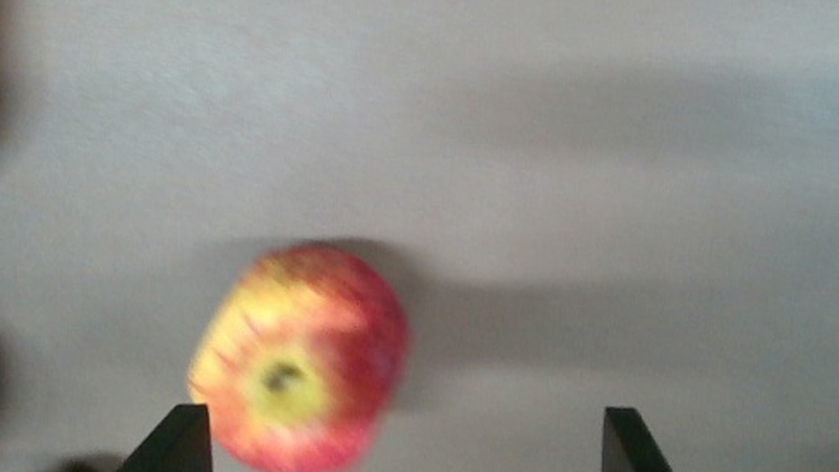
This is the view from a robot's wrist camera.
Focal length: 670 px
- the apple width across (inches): 2.4
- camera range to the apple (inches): 7.9
